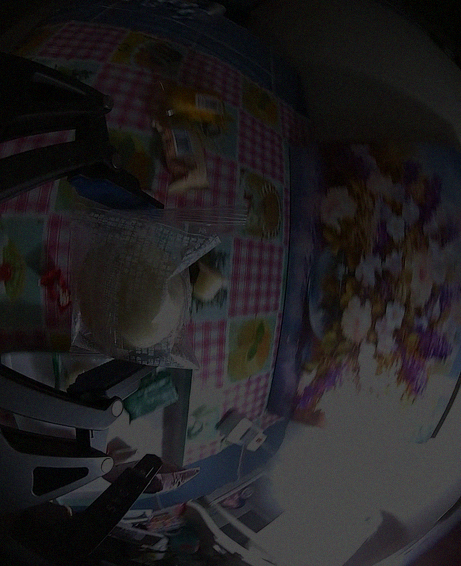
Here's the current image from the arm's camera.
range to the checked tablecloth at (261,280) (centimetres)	35.7
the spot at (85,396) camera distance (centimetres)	6.0
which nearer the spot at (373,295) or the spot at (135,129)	spot at (135,129)
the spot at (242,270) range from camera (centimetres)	32.8
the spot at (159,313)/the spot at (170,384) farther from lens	spot at (170,384)
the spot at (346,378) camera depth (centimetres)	31.4
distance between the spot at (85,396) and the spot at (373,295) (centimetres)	38.8
